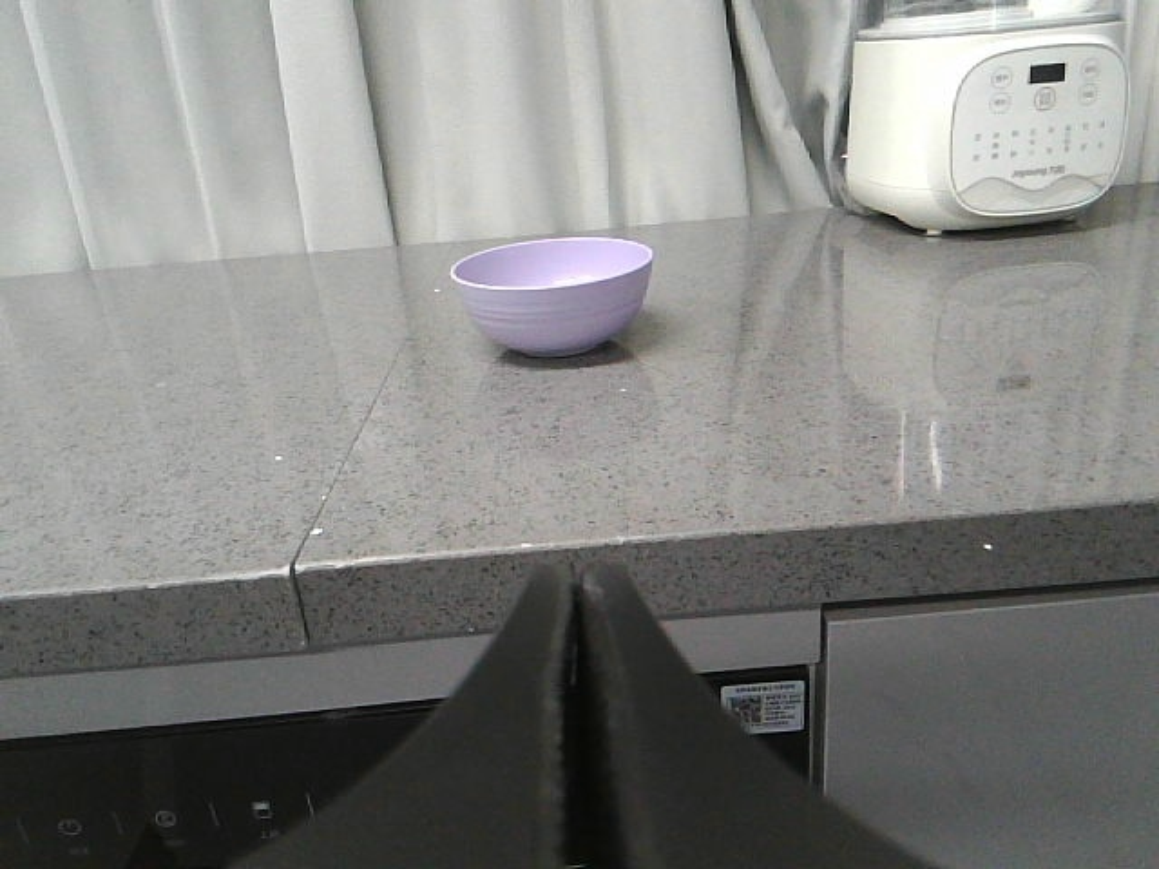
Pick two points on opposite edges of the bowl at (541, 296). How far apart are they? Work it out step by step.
Physical span ≈ 11.3 cm
Opposite edges: (462, 296), (643, 296)
Apparent span = 643 - 462 = 181 px
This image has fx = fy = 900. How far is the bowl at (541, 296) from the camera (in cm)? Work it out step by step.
Depth = focal length * physical span / apparent span = 900 * 11.3 / 181 = 56.2 cm
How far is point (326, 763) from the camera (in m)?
0.437
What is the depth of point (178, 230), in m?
0.970
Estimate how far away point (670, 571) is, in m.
0.380
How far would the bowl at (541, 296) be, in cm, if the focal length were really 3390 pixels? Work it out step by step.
Depth = focal length * physical span / apparent span = 3390 * 11.3 / 181 = 211.6 cm
